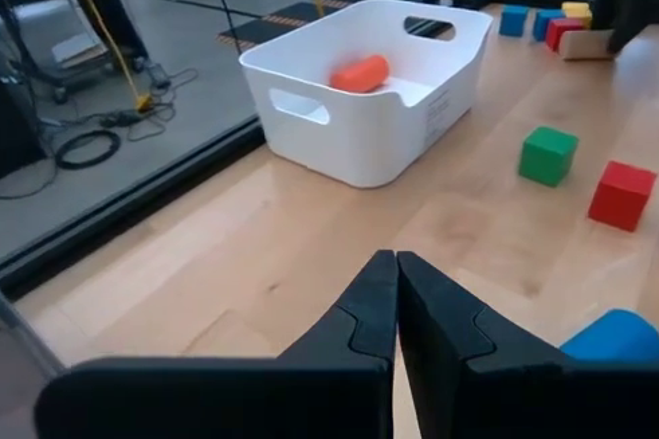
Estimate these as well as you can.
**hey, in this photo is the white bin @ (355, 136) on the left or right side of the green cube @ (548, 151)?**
left

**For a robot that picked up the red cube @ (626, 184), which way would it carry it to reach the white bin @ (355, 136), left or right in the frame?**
left

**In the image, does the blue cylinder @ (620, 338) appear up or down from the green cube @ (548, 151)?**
down

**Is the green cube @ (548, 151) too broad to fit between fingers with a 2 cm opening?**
Yep.

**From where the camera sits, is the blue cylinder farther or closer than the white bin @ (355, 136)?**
closer

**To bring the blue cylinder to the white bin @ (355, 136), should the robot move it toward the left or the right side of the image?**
left

